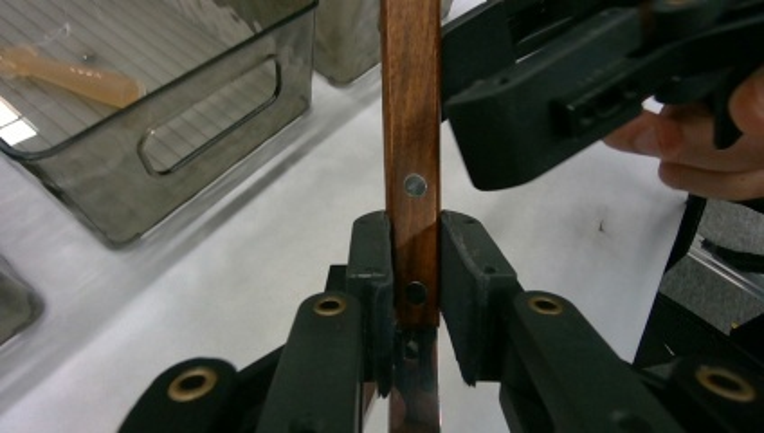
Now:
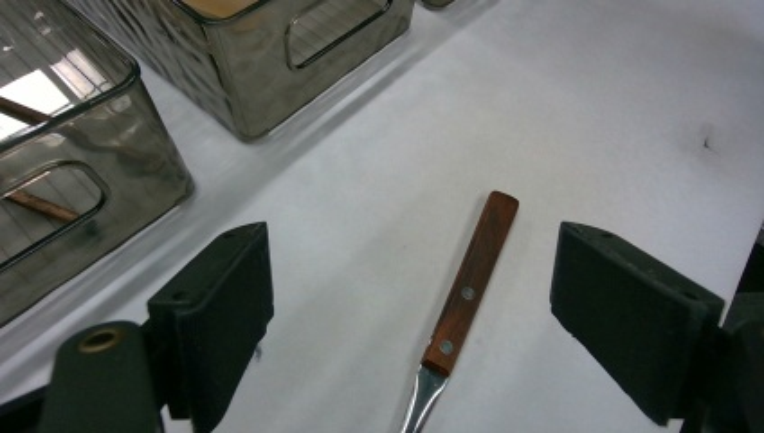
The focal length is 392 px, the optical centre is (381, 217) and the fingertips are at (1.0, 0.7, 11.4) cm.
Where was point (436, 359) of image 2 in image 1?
out of view
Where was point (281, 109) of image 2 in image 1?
[151, 214]
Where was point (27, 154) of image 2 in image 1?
out of view
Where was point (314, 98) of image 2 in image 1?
[197, 192]
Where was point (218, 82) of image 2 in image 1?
[62, 199]
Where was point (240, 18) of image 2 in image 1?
[67, 147]
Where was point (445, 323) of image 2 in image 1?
out of view
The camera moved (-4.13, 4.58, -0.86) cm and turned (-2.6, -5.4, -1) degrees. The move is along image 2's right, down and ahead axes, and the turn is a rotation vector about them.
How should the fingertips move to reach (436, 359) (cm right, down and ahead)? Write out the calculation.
Same point in image 1: out of view, so can't triangulate
Depth by eye ≈ 16.5 cm
Right of the camera = (x - centre x) × depth / focal length = (436 - 381) × 16.5 / 392 = 2.3 cm
Down from the camera = (y - centre y) × depth / focal length = (359 - 217) × 16.5 / 392 = 6.0 cm
Offset = (right, down, depth) - fingertips = (2.3, 6.0, 16.5) - (1.0, 0.7, 11.4) = (1.3, 5.3, 5.1) cm
Between the fingers? no
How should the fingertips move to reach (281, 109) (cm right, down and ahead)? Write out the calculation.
Same point in image 1: (151, 214)
Lens distortion: small
Corrected for the turn = (151, 214) rotated by (2.6, 5.4, 1) degrees = (198, 193)
Shift in y = 193 - 109 = 84 px
Pixels from centre = 193 - 217 = -24 px
Depth = (focal length × move down - pixels from centre × move ahead) / shift = (392 × 4.58 - (-24) × (-0.86)) / 84 = (1795.36 - 20.64) / 84 = 1774.72 / 84 = 21.1 cm
Right of the camera = (x - centre x) × depth / focal length = (281 - 381) × 21.1 / 392 = -5.4 cm
Down from the camera = (y - centre y) × depth / focal length = (109 - 217) × 21.1 / 392 = -5.8 cm
Offset = (right, down, depth) - fingertips = (-5.4, -5.8, 21.1) - (1.0, 0.7, 11.4) = (-6.4, -6.5, 9.7) cm
Between the fingers? no
